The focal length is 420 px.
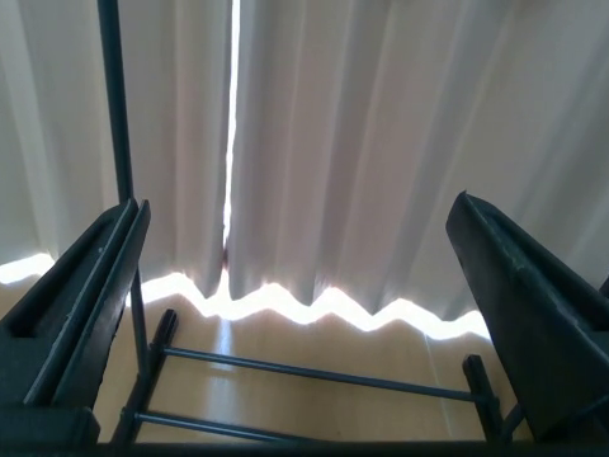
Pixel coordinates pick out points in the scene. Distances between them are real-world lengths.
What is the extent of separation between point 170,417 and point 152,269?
1.345 ft

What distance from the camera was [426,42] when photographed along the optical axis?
770 mm

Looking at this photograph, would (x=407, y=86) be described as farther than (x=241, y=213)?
No

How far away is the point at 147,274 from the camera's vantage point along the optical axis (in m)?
1.064

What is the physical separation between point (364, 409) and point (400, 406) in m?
0.078

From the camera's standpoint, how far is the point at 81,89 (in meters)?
0.848

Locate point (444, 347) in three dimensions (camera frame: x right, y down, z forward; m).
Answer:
(0.340, 0.290, 1.047)

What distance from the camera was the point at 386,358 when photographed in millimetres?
985

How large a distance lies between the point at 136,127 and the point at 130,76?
0.109 metres

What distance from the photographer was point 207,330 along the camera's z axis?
96.7 centimetres

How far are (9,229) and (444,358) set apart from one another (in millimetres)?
1153

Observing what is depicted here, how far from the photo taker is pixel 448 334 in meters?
1.085

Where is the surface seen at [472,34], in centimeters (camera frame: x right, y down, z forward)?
(29.5, -34.4, 76.0)

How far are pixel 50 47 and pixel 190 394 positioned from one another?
0.768 metres

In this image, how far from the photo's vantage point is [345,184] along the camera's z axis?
0.954 metres

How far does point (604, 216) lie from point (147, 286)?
3.514 feet

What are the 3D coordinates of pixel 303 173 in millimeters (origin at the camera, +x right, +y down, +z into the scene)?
(-4, -125, 938)

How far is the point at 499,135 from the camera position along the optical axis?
0.858 metres

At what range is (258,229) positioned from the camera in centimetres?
103.5

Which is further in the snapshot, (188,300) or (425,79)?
(188,300)

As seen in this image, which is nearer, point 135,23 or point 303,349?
point 135,23
